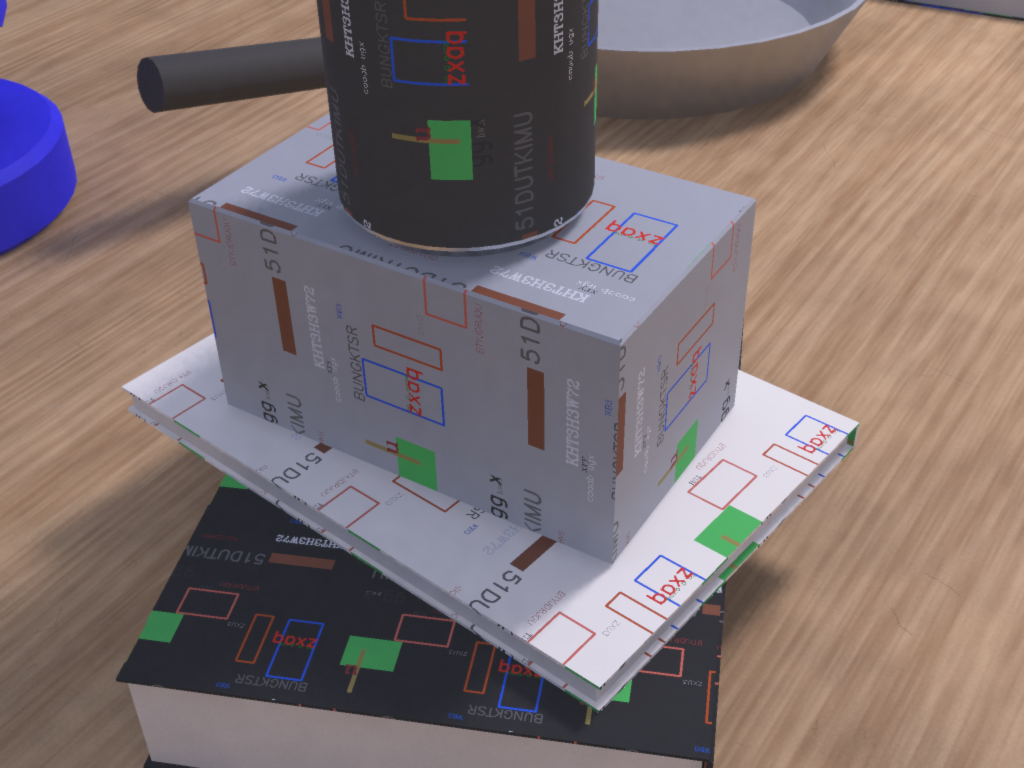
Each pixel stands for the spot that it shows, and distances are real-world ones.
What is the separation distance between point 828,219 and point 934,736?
0.266 metres

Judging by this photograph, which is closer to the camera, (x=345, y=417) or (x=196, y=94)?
(x=345, y=417)

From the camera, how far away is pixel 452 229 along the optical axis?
0.306m

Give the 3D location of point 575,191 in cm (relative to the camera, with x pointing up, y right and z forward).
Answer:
(4.7, 1.5, 31.6)

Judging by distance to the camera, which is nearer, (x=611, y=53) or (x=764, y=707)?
(x=764, y=707)

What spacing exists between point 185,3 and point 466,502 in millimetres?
517

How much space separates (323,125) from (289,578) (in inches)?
5.12

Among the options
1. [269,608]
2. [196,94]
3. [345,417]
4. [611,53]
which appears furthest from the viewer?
[611,53]

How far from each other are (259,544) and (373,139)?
0.388ft

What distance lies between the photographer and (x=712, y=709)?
11.98 inches

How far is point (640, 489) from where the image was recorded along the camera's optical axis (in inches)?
12.94

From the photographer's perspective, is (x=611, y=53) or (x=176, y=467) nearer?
(x=176, y=467)

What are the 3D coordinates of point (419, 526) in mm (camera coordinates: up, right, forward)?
(-38, -24, 342)

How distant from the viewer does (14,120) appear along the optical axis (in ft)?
1.843

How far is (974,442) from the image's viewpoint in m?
0.433

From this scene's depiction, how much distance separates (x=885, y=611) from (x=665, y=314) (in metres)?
0.130

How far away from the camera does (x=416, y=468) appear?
0.351 m

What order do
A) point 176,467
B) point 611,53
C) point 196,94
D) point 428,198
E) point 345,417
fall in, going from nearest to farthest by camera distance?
point 428,198 < point 345,417 < point 176,467 < point 196,94 < point 611,53

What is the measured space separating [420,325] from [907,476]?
18.7 cm

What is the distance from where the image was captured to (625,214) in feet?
1.083

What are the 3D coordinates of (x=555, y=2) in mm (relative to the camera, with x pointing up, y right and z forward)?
(83, 9, 282)

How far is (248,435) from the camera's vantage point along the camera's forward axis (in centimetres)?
37.3

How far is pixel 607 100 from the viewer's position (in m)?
0.618
